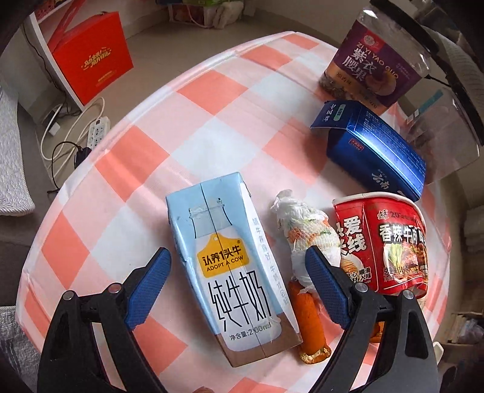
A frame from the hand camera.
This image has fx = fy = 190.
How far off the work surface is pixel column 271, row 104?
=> Its height is 0.0 cm.
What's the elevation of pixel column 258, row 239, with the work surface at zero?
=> Its height is 3.5 cm.
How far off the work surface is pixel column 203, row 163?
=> Its height is 0.0 cm.
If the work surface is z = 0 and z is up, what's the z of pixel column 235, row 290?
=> Its height is 3.3 cm.
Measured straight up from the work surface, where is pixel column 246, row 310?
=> It's 3.4 cm up.
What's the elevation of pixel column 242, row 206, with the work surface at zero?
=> Its height is 3.4 cm.
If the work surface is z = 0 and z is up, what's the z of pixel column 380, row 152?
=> It's 4.5 cm up.
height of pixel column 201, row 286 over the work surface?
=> Its height is 3.1 cm.
